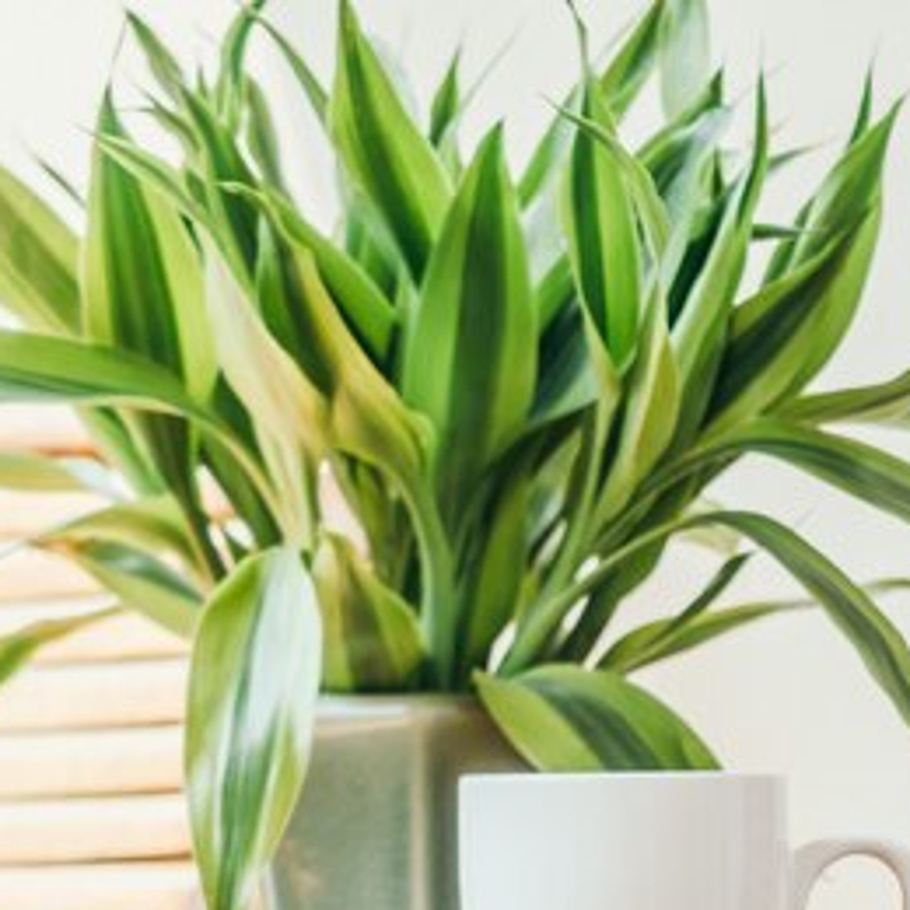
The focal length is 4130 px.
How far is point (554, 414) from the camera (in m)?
1.25
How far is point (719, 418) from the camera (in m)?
1.26
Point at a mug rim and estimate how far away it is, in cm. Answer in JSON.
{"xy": [614, 778], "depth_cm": 105.5}
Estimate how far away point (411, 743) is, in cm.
126.4
